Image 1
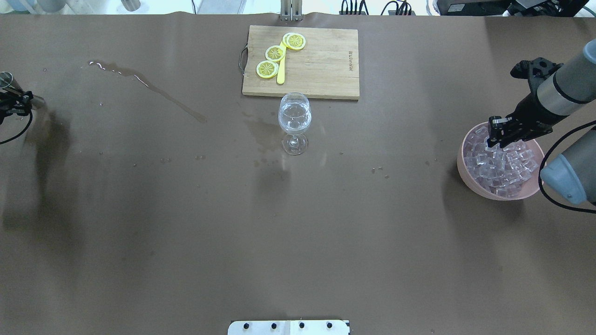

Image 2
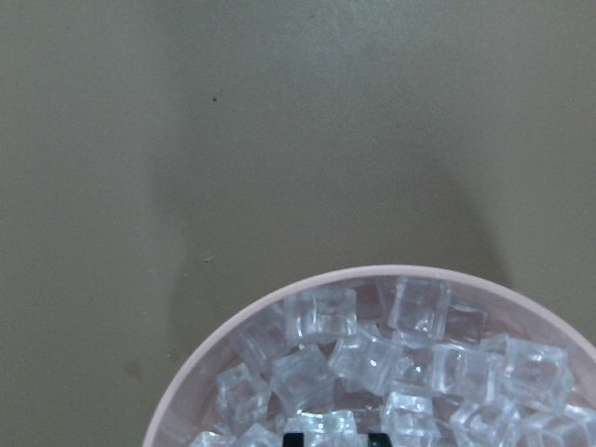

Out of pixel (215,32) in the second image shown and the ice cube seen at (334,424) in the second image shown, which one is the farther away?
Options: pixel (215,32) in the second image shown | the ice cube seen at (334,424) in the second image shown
pixel (215,32) in the second image shown
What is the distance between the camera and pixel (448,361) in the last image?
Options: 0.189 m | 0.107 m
0.189 m
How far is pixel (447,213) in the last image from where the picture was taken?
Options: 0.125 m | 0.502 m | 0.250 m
0.250 m
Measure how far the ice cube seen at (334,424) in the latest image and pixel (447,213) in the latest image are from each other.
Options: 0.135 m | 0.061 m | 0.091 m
0.135 m
